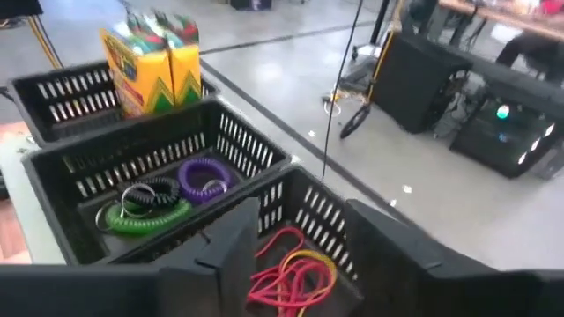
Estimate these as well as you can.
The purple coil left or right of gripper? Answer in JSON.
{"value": "left"}
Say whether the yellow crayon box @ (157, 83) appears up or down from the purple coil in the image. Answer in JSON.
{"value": "up"}
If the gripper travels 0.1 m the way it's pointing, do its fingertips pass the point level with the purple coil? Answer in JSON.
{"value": false}
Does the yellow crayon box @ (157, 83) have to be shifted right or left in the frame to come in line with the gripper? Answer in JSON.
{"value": "right"}
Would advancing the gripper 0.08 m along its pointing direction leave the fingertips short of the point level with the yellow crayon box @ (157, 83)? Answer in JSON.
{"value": true}
